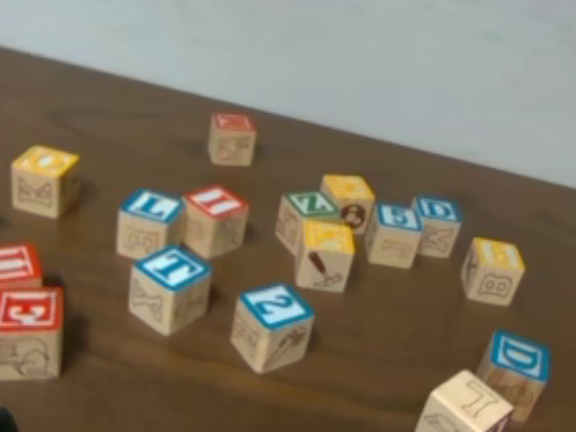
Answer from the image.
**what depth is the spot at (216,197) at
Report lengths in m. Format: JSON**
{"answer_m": 0.417}

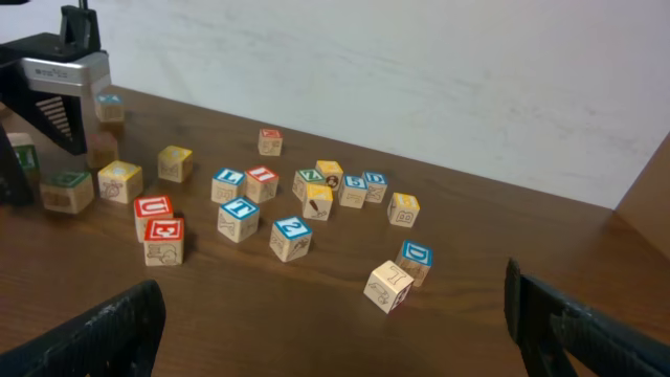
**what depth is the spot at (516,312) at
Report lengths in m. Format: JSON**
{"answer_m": 0.091}

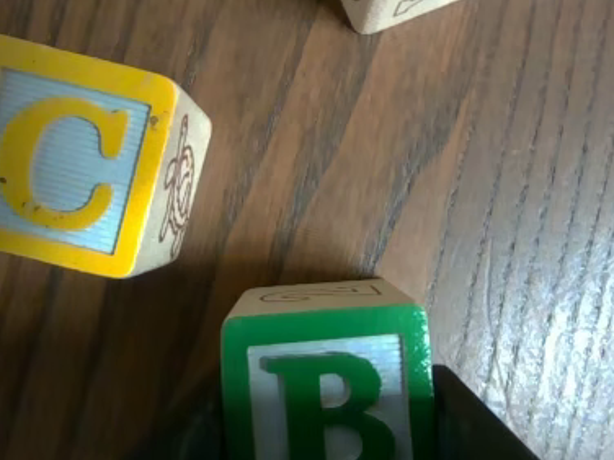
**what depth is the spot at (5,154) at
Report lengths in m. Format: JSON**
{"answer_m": 0.076}

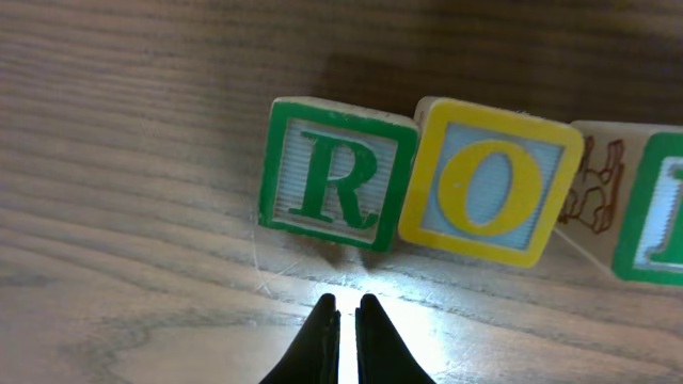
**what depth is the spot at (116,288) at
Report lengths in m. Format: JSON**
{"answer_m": 0.122}

